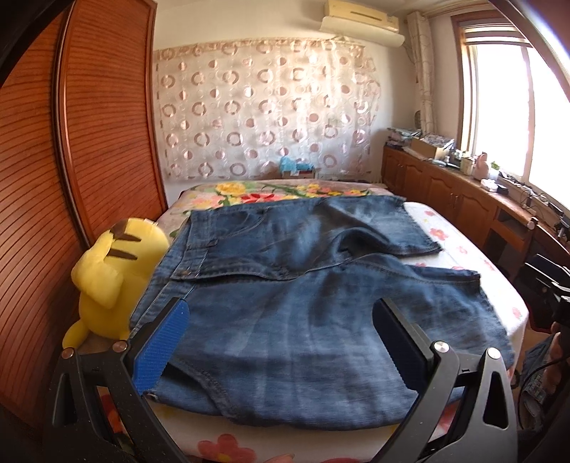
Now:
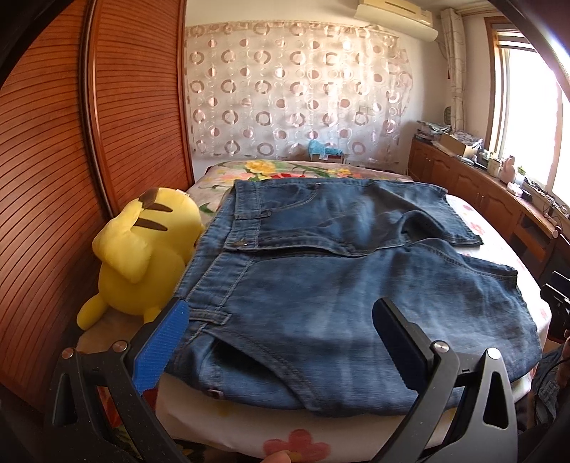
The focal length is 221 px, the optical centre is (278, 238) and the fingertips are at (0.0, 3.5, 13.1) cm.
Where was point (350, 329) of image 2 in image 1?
[267, 349]
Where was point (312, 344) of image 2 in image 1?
[229, 361]
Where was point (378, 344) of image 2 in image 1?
[295, 362]
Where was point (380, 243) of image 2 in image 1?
[312, 265]
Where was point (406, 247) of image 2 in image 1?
[342, 265]
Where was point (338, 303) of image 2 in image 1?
[259, 325]
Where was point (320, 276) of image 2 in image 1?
[249, 300]
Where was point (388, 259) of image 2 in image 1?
[319, 280]
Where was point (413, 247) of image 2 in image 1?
[349, 265]
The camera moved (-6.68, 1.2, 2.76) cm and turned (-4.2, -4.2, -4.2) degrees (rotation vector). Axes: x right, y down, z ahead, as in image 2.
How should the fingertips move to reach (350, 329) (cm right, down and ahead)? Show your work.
Same point in image 1: (267, 349)
Lens distortion: too large to triangulate
Depth by eye: about 17.7 cm
Right of the camera: about 6.3 cm
Down from the camera: about 8.1 cm
From the fingertips = (right, down, depth) - fingertips = (6.3, 8.1, 17.7) - (0.0, 3.5, 13.1) = (6.3, 4.6, 4.6) cm
Between the fingers? no
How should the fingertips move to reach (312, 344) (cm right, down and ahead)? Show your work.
Same point in image 1: (229, 361)
Lens distortion: too large to triangulate
Depth by eye: about 16.5 cm
Right of the camera: about 2.8 cm
Down from the camera: about 8.7 cm
From the fingertips = (right, down, depth) - fingertips = (2.8, 8.7, 16.5) - (0.0, 3.5, 13.1) = (2.8, 5.2, 3.4) cm
Between the fingers? no
